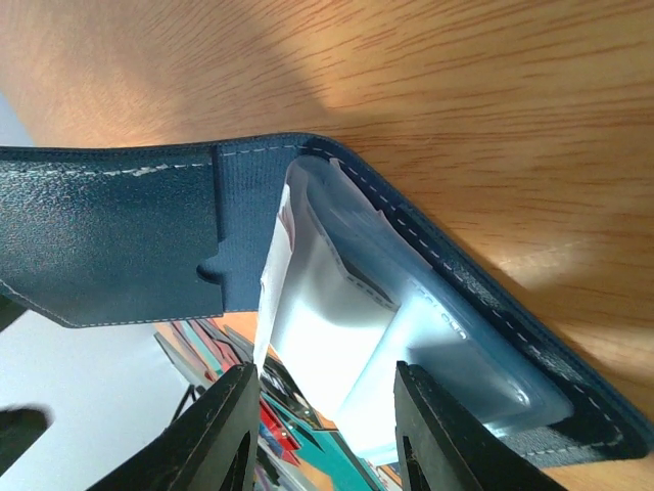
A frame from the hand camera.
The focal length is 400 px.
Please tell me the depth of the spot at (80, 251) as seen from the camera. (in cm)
Around 9.6 centimetres.
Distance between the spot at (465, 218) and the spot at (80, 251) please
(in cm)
About 8.8 centimetres.
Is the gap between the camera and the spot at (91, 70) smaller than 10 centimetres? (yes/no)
No
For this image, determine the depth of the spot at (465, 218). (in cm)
It's about 7.0 centimetres away.
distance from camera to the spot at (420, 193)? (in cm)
I'd say 7.5 centimetres.
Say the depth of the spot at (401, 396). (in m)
Depth: 0.089 metres.
